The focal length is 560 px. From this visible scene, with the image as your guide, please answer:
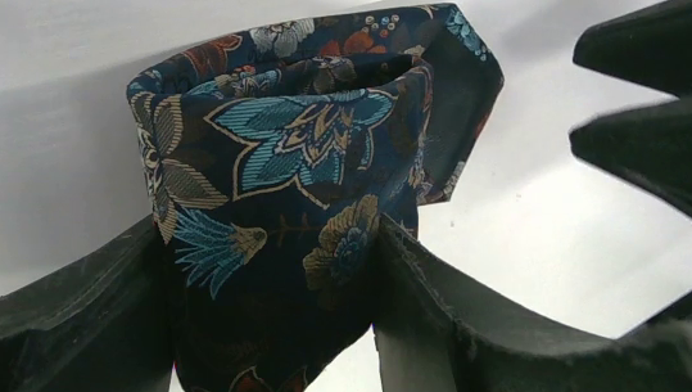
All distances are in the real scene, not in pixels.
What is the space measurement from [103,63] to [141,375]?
0.294 feet

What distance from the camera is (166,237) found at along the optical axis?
11.2 centimetres

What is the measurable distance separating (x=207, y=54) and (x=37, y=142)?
2.14 inches

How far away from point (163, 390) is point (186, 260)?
34 mm

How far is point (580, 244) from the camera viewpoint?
325mm

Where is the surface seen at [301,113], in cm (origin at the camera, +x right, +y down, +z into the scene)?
(-0.8, -1.5, 9.9)

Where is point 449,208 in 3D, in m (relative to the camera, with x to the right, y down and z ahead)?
(0.045, 0.005, 0.252)

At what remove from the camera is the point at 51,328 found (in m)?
0.070

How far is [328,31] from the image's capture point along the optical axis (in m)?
0.173

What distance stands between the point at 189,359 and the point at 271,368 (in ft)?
0.057

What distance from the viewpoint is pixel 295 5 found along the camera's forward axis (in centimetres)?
17.8

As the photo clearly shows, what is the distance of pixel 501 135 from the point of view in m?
0.257

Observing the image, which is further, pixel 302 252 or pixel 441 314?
pixel 302 252

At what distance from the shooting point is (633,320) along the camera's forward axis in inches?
15.63

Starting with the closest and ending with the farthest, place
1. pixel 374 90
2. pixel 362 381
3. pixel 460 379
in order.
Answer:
pixel 460 379
pixel 374 90
pixel 362 381

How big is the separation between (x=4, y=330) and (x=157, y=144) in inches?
1.72

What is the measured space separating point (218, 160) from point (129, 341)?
3.5 cm

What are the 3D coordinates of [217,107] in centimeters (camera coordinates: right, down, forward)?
(-2.2, -1.5, 9.5)

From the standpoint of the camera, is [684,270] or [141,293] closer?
[141,293]

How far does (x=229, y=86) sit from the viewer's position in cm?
11.4

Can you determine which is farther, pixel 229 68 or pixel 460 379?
pixel 229 68

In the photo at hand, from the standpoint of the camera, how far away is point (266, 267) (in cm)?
10.8

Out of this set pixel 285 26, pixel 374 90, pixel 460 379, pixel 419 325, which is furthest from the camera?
pixel 285 26
